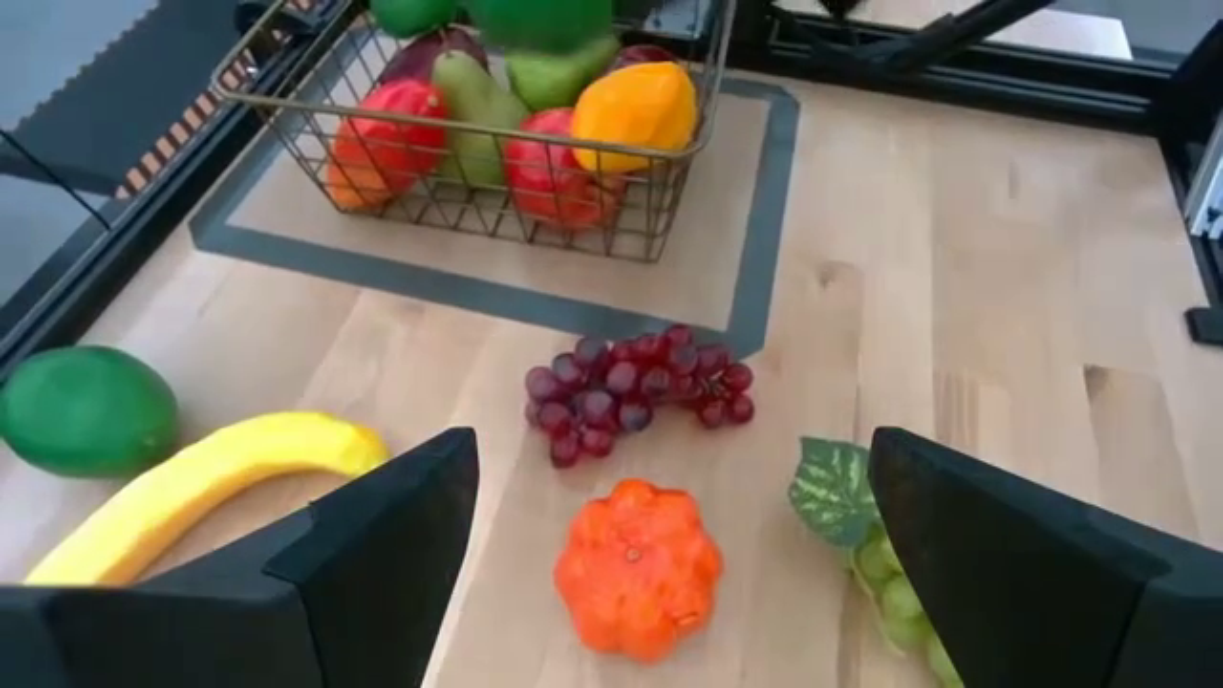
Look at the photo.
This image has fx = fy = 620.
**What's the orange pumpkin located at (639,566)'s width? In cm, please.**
about 6.8 cm

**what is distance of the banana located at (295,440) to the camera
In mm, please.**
about 326 mm

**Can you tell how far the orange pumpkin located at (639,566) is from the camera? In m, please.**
about 0.269 m

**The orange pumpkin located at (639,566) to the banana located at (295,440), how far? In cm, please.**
about 19.5 cm

